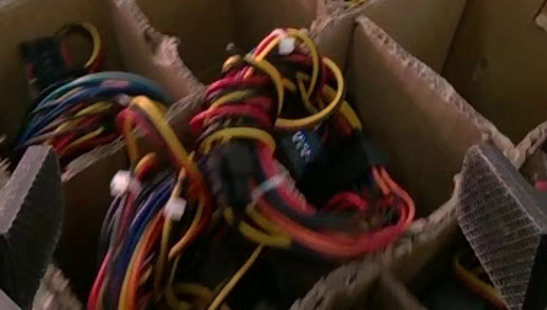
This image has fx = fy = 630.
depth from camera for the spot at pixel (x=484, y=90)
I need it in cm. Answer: 34.9 cm
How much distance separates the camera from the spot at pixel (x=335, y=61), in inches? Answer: 11.1 in
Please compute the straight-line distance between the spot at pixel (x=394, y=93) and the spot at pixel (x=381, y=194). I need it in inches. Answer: 2.1 in
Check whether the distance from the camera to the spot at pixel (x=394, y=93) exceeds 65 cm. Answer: No
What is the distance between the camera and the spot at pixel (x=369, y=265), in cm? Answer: 21.0 cm
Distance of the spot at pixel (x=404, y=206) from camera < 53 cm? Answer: Yes
